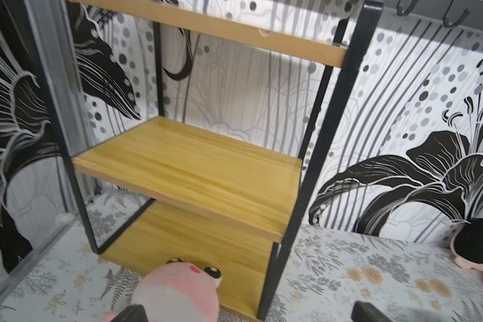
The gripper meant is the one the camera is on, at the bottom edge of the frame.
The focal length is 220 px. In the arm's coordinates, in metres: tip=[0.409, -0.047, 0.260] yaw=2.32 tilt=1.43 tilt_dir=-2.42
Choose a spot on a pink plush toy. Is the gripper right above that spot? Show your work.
Pink plush toy: pixel (178, 295)
Where the gripper would land: below the picture
Offset right in the picture: about -0.045 m
Offset up in the picture: about 0.096 m
Picture right, in the arm's axes = (cos(yaw), sin(yaw)) = (cos(2.32), sin(2.32)) = (-0.681, 0.732)
Picture up, in the arm's axes = (-sin(yaw), cos(yaw)) = (-0.732, -0.681)
Move = offset right * picture right + offset up * picture up = -0.045 * (-0.681, 0.732) + 0.096 * (-0.732, -0.681) = (-0.040, -0.098) m
Target = tip + move = (0.409, -0.047) + (-0.040, -0.098) = (0.369, -0.145) m
Length of the move = sqrt((-0.040)^2 + (-0.098)^2) = 0.106 m
Lined up (within 0.02 m)? 0.106 >= 0.02, so no
